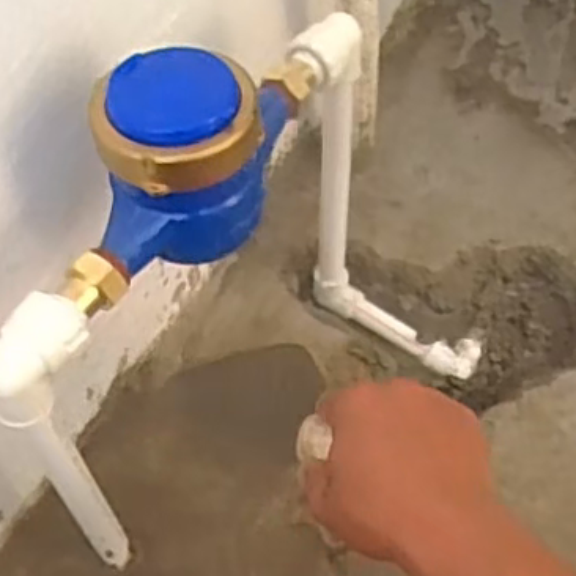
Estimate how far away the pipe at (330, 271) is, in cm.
64.7
